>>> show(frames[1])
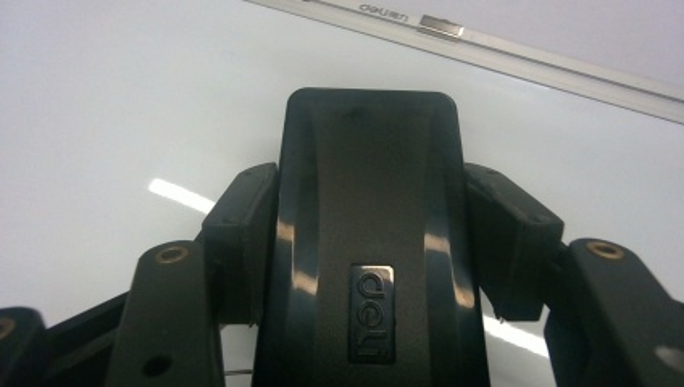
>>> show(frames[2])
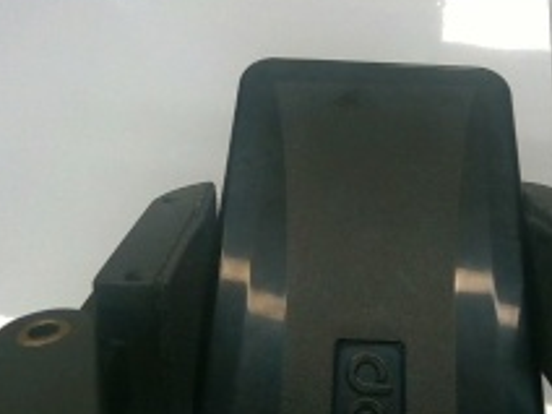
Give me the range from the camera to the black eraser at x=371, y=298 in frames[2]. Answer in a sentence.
The black eraser at x=371, y=298 in frames[2] has a depth from the camera of 8.1 cm.
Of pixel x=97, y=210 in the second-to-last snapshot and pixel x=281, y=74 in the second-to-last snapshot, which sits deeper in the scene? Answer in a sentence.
Comparing pixel x=281, y=74 in the second-to-last snapshot and pixel x=97, y=210 in the second-to-last snapshot, the more distant object is pixel x=281, y=74 in the second-to-last snapshot.
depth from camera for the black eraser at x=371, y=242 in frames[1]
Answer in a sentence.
The black eraser at x=371, y=242 in frames[1] has a depth from the camera of 8.2 cm.
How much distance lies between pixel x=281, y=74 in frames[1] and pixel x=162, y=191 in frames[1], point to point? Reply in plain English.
Straight-line distance, pixel x=281, y=74 in frames[1] to pixel x=162, y=191 in frames[1]: 6.6 cm.
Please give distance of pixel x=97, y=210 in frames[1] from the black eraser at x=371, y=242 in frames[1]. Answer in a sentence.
The distance from pixel x=97, y=210 in frames[1] to the black eraser at x=371, y=242 in frames[1] is 9.7 cm.
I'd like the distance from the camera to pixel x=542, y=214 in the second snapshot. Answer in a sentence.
The photo places pixel x=542, y=214 in the second snapshot at a depth of 8.5 cm.
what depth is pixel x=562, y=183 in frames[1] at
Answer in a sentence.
The camera is separated from pixel x=562, y=183 in frames[1] by 12.8 cm.
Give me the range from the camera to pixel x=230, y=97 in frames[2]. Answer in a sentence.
The distance between the lens and pixel x=230, y=97 in frames[2] is 20.4 cm.
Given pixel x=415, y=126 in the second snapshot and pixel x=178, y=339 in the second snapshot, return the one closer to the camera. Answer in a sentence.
Measured from the camera, the closer of pixel x=415, y=126 in the second snapshot and pixel x=178, y=339 in the second snapshot is pixel x=178, y=339 in the second snapshot.
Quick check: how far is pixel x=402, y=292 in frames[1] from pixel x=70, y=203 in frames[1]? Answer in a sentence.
As the crow flies, pixel x=402, y=292 in frames[1] to pixel x=70, y=203 in frames[1] is 11.6 cm.
